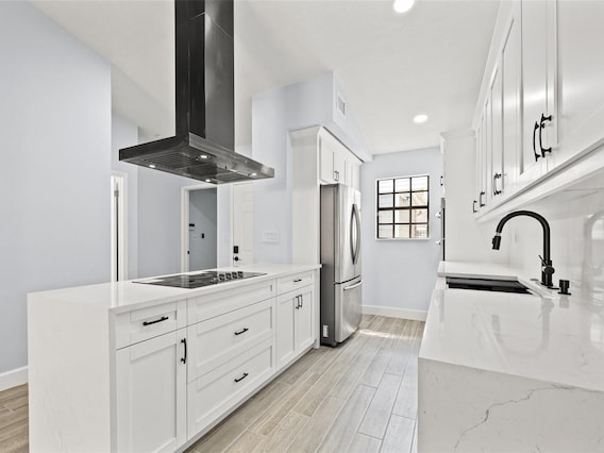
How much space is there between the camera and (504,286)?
2.15m

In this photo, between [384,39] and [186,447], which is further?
[384,39]

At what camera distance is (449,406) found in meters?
0.66

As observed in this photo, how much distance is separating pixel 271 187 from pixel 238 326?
6.27 ft

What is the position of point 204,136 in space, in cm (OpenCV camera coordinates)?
(-70, -65, 214)

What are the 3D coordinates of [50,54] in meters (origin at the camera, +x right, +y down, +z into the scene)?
(-2.22, -1.51, 2.57)

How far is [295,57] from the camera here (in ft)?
9.45

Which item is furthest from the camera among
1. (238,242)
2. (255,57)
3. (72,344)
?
(238,242)

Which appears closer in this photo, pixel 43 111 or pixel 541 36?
pixel 541 36

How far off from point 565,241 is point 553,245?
19 cm

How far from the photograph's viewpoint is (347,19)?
234 cm

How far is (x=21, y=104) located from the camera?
7.79 ft

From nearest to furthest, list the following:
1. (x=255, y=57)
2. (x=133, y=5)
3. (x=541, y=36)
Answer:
(x=541, y=36) → (x=133, y=5) → (x=255, y=57)

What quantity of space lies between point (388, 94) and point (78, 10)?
2936 mm

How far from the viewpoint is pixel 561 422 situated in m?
0.57

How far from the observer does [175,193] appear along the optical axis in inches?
215

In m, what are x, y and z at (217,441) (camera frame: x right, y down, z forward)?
(-0.51, 1.28, 1.78)

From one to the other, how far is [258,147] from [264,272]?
172cm

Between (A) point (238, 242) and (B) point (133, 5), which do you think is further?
(A) point (238, 242)

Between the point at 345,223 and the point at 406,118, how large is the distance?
1.54 m

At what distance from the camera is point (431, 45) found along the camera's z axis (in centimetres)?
255

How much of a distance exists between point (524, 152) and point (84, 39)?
3.61 m

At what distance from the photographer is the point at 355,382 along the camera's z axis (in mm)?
2608
